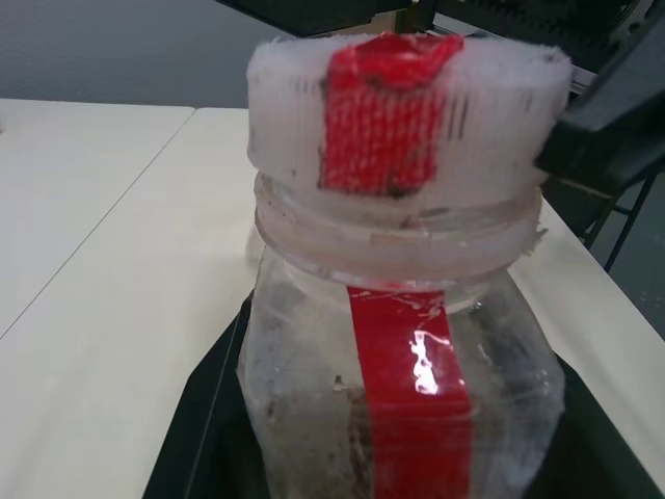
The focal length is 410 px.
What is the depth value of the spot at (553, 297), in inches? Around 11.1 inches.
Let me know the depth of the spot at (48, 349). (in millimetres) 232 millimetres from the camera.
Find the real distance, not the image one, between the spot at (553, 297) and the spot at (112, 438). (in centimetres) approx 27.6 centimetres
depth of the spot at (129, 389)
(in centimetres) About 21.3 centimetres from the camera.
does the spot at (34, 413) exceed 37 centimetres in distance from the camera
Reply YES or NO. NO
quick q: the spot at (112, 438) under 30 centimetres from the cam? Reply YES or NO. YES
